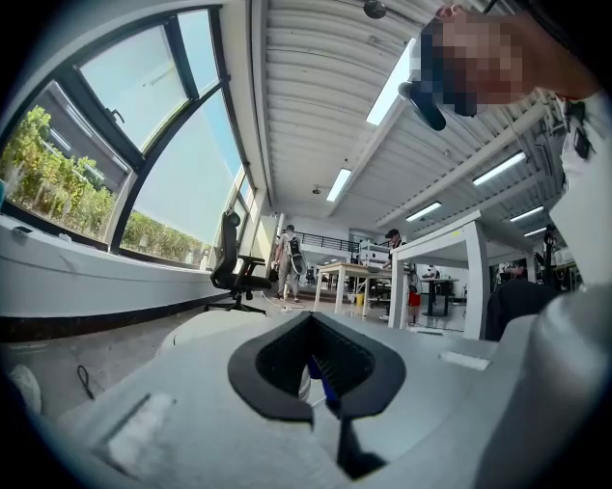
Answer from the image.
Depth to the spot at pixel 242,243, please. In m, please. Roughly is fine.
3.1 metres
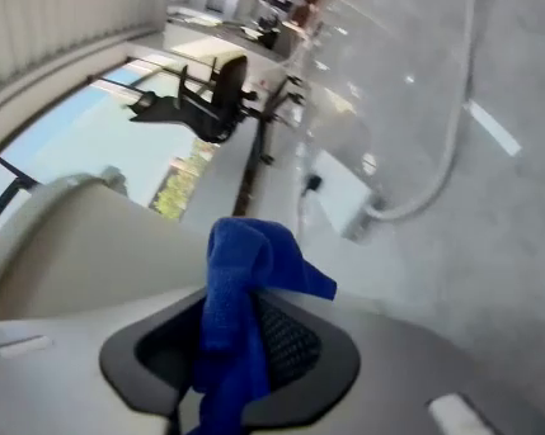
Depth to the spot at pixel 376,282, please. In m, please. Roughly is fine.
0.3 metres
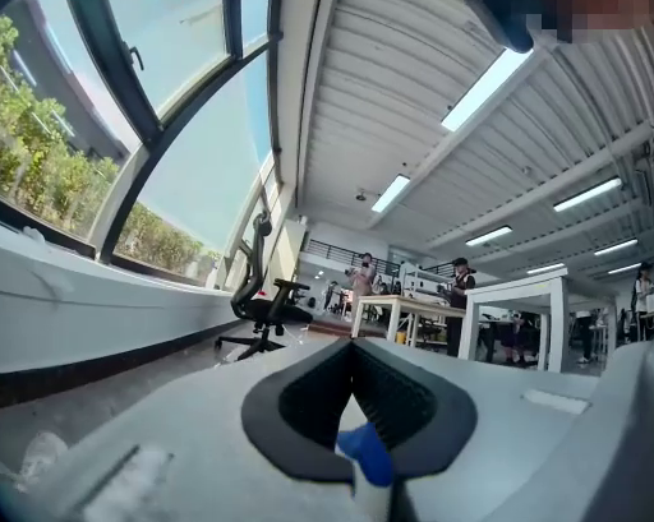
Depth to the spot at pixel 448,209, please. In m, please. Roughly is fine.
3.4 metres
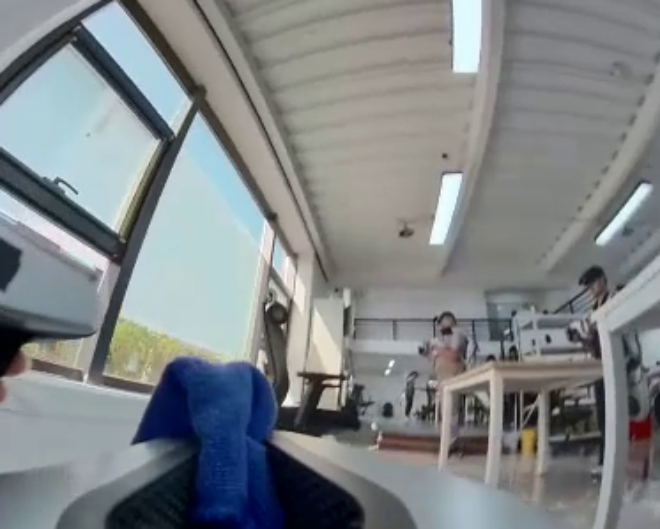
Depth to the spot at pixel 360,193, please. In m, please. Roughly is fine.
3.3 metres
